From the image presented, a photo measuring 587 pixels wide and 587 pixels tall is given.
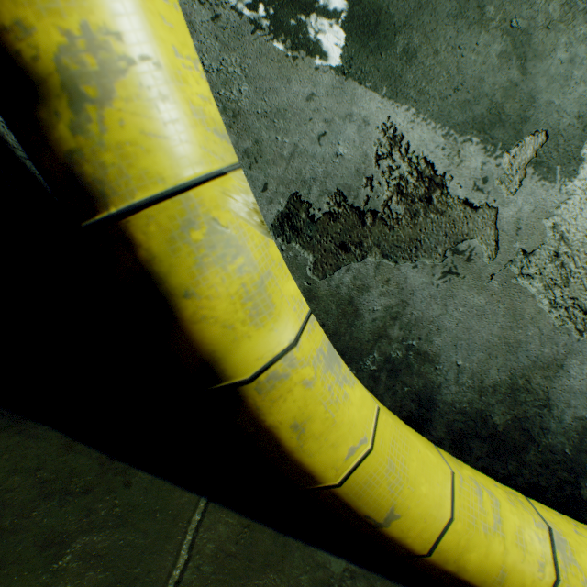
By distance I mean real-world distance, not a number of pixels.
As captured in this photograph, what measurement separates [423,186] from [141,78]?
4.45 ft

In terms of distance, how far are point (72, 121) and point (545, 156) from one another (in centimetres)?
196

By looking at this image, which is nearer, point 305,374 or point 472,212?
point 305,374

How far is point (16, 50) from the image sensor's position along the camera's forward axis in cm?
47

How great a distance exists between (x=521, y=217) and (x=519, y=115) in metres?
0.51

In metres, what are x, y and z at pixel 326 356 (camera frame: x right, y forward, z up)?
(0.10, 0.89, -0.19)

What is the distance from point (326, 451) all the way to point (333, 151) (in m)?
1.29

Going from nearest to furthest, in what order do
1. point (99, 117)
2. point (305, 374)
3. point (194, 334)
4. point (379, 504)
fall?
1. point (99, 117)
2. point (194, 334)
3. point (305, 374)
4. point (379, 504)

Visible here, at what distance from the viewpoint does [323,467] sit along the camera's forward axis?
0.87 meters

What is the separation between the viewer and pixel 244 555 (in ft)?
3.40

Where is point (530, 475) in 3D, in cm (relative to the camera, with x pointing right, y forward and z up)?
(115, 143, -89)

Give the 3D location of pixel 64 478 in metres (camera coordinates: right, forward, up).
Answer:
(-0.77, 0.99, -0.63)

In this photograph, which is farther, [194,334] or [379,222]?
[379,222]

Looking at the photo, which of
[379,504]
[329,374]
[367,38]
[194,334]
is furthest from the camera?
[367,38]

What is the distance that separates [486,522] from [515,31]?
2178 millimetres

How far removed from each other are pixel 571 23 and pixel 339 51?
1150 mm

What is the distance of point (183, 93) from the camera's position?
1.91 ft

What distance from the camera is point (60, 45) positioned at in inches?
18.2

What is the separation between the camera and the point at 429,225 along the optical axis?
1500 mm

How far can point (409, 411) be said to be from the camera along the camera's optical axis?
4.93ft

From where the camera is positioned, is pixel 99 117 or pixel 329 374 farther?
pixel 329 374

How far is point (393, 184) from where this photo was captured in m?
1.49

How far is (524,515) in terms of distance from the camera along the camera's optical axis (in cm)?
109
